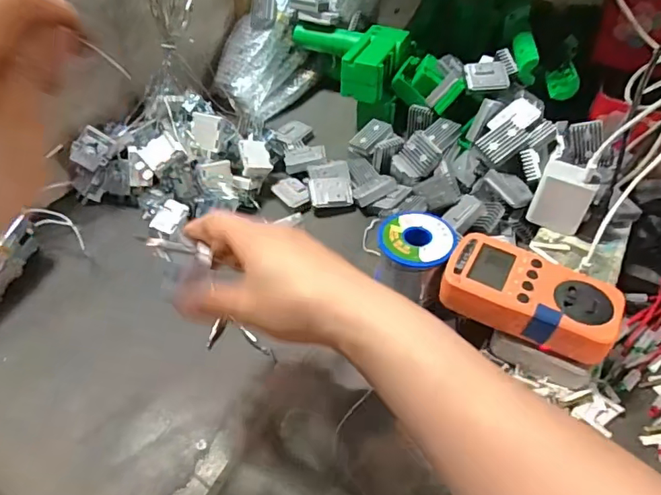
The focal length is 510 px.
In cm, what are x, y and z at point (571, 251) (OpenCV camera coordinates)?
(21.7, 0.4, 45.7)

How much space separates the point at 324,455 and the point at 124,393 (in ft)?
0.54

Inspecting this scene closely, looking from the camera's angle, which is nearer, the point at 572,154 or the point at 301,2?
the point at 572,154

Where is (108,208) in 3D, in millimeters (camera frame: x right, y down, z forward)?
(-241, -42, 551)

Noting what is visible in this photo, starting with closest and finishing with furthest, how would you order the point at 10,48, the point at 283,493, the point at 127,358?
the point at 10,48 → the point at 283,493 → the point at 127,358

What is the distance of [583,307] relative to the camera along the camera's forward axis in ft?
1.22

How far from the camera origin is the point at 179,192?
52.4 centimetres

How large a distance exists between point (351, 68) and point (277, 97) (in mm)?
126

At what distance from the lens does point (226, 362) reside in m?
0.42

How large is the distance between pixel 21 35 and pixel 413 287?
35.0 centimetres

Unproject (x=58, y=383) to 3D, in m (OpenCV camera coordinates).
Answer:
(-0.212, 0.105, 0.395)

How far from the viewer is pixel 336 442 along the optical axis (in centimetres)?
36.6

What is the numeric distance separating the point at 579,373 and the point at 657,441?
7.0cm

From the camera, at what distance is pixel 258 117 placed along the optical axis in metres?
0.65

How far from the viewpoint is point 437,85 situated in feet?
1.97

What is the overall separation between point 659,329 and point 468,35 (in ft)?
1.40

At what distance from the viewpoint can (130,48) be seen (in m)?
0.59

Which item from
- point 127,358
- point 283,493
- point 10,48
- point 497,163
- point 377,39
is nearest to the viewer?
point 10,48

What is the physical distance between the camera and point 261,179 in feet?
1.80

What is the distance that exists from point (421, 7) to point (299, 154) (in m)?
0.29

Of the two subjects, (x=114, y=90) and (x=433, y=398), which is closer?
(x=433, y=398)

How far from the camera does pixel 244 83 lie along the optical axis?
64.0cm

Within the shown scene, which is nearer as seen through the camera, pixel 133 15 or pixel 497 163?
pixel 497 163
